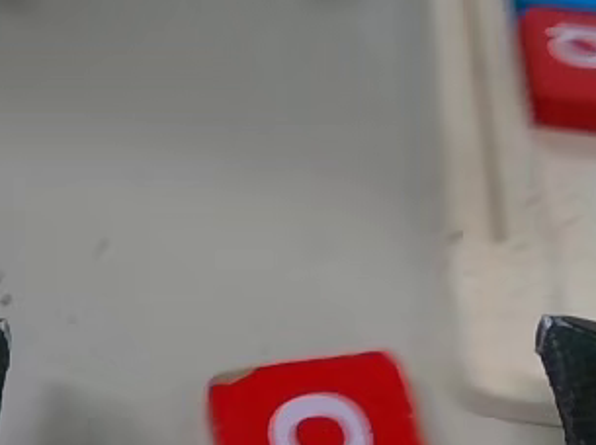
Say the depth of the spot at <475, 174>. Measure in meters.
0.155m or so.

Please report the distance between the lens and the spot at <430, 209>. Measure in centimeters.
Its depth is about 15.1cm.

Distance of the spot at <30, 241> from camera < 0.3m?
Yes.

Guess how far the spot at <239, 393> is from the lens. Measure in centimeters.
11.2cm, roughly.

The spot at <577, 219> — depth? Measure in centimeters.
Its depth is about 15.1cm.

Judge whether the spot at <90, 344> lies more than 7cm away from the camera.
Yes.

